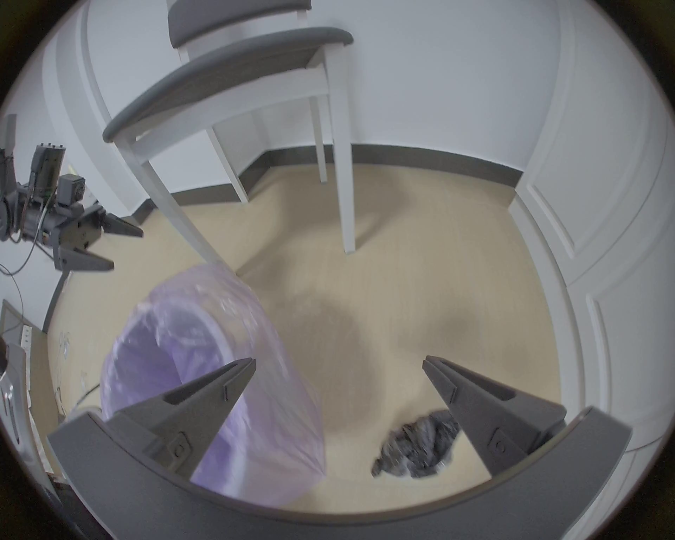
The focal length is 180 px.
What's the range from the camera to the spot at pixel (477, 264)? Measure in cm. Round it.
The spot at pixel (477, 264) sits about 41cm away.
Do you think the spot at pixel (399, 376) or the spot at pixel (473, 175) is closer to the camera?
The spot at pixel (399, 376), it seems.
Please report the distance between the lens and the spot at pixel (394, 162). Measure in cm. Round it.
Its depth is about 69cm.
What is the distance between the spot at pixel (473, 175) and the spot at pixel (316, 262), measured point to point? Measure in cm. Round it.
Looks like 79cm.
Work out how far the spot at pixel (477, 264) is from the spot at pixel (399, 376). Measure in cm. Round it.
Roughly 35cm.
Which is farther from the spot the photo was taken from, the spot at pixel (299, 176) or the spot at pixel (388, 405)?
That's the spot at pixel (299, 176).
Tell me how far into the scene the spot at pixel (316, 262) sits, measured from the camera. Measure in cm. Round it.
47cm.
